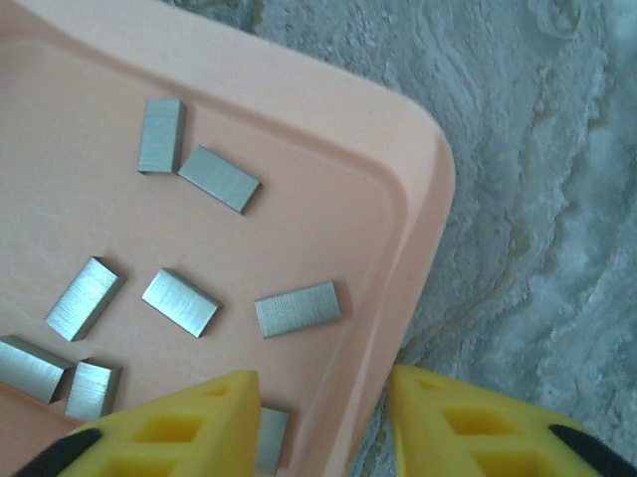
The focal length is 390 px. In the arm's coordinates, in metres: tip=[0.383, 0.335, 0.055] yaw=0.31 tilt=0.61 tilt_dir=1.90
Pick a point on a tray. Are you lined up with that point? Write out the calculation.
Tray: at (352, 163)
Going straight down, the gripper lands at: (325, 364)
Error right in the picture ≈ 0.010 m
Error up in the picture ≈ 0.067 m
Picture right, in the arm's axes = (cos(yaw), sin(yaw)) = (cos(0.31), sin(0.31)) = (0.952, 0.305)
Picture up, in the arm's axes = (-sin(yaw), cos(yaw)) = (-0.305, 0.952)
Move = error right × picture right + error up × picture up = 0.010 × (0.952, 0.305) + 0.067 × (-0.305, 0.952) = (-0.011, 0.067) m
New position = tip + move = (0.383, 0.335) + (-0.011, 0.067) = (0.372, 0.402) m
Distance to move = √((-0.011)² + 0.067²) = 0.068 m
Lined up (within 0.02 m)? 0.068 ≥ 0.02, so no
